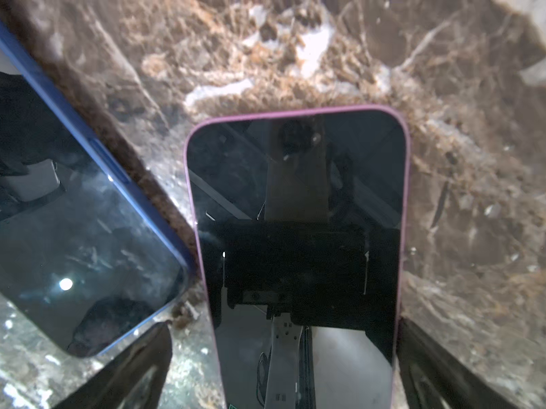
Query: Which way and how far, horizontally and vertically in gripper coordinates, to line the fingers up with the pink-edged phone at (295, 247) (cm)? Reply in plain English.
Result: In the end effector's frame, pointing the fingers straight at the pink-edged phone at (295, 247) calls for a shift of 0.6 cm to the right and 3.5 cm up.
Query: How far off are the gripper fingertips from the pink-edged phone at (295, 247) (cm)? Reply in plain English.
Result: The Euclidean distance from the gripper fingertips to the pink-edged phone at (295, 247) is 3.7 cm.
